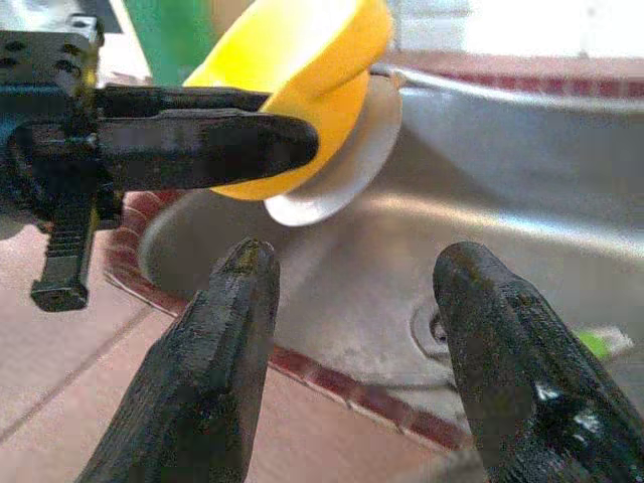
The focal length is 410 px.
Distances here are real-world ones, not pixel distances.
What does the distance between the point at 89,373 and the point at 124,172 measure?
3.88 inches

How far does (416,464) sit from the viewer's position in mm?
125

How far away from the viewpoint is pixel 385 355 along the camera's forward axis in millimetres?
345

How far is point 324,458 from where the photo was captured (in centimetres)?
13.1

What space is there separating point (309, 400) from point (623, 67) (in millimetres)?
387

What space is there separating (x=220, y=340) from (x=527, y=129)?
14.77 inches

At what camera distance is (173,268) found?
0.915 ft

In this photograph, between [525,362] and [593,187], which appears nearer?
[525,362]

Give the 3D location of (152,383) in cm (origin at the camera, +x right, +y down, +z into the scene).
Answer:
(-2.5, 2.1, 5.9)

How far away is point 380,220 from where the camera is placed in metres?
0.47

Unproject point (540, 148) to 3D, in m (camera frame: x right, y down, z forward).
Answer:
(0.198, -0.080, 0.365)

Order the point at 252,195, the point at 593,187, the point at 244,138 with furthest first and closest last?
1. the point at 593,187
2. the point at 252,195
3. the point at 244,138

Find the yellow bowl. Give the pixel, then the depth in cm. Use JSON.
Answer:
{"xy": [303, 70], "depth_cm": 13.8}

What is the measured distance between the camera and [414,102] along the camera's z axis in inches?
15.96

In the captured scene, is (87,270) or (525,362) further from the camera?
(87,270)

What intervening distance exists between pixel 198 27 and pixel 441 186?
0.28 m

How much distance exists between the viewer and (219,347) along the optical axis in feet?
0.20

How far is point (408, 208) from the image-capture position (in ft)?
1.53
